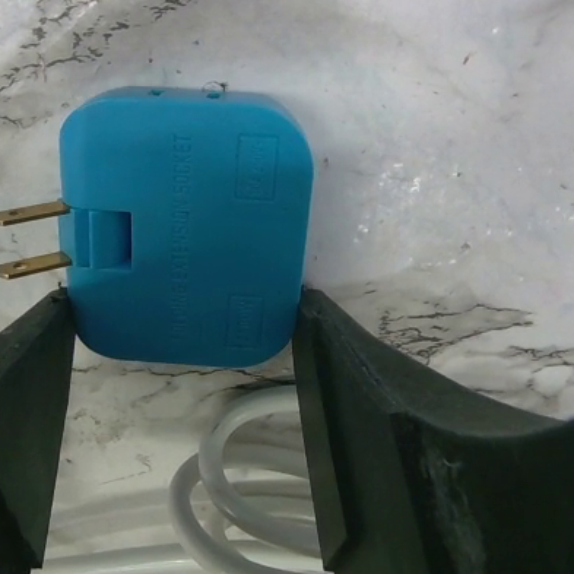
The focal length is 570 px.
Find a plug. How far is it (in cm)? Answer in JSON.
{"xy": [187, 183], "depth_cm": 12.3}
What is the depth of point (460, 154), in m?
0.14
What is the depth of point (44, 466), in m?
0.11
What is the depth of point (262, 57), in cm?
12.9
